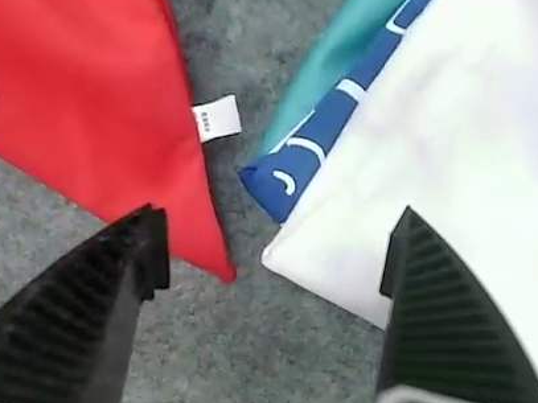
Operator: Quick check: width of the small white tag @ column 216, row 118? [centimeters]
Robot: 1.6 centimeters
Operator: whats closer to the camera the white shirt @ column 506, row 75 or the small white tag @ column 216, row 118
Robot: the white shirt
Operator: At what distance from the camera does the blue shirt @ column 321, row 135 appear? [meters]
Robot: 0.203 meters
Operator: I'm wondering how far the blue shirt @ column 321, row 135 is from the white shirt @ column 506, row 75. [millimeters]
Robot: 59 millimeters
